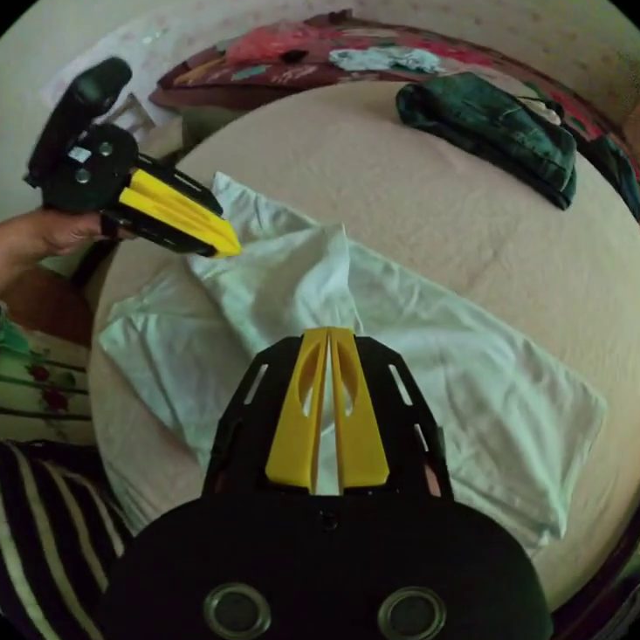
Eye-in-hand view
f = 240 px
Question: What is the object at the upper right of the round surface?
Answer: It is a dark green piece of fabric that looks folded or rolled up.

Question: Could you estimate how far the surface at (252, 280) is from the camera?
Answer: 21.4 centimetres.

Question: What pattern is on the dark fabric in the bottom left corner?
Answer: Light stripes

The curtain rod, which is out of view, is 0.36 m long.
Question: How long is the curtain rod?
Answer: The curtain rod is 0.36 m long.

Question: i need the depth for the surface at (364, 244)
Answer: 21.3 centimetres.

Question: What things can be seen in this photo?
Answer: Two grippers, pale cloth, dark folded cloth, round surface, a hand

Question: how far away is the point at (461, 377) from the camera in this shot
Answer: 16.4 centimetres.

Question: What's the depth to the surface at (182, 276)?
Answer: 23.0 centimetres.

